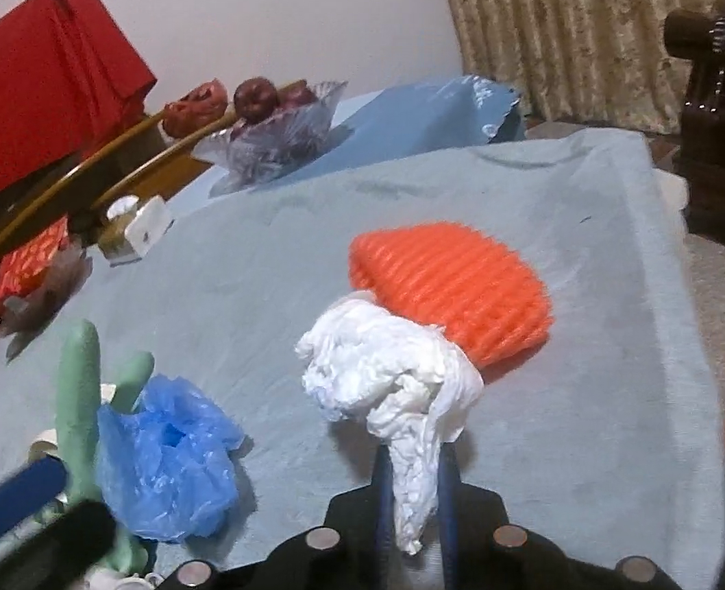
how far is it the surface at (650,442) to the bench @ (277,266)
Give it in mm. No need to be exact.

295 mm

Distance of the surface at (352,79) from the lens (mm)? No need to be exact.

1894 mm

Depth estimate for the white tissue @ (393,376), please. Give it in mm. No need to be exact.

118 mm

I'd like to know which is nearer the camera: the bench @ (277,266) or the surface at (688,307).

the surface at (688,307)

